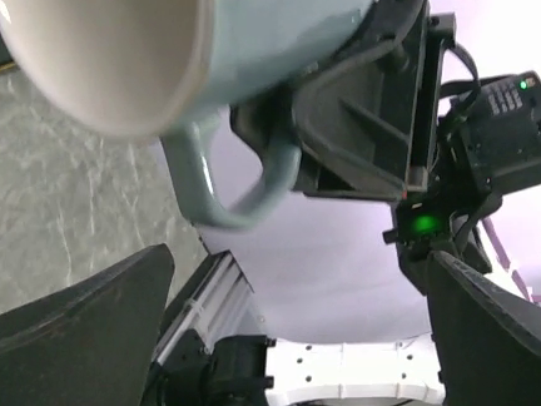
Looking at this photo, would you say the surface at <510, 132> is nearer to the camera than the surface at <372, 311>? yes
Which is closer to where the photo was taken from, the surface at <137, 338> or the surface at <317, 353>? the surface at <137, 338>
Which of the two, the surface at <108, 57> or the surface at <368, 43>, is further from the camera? the surface at <368, 43>
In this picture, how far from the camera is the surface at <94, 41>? 12.3 cm
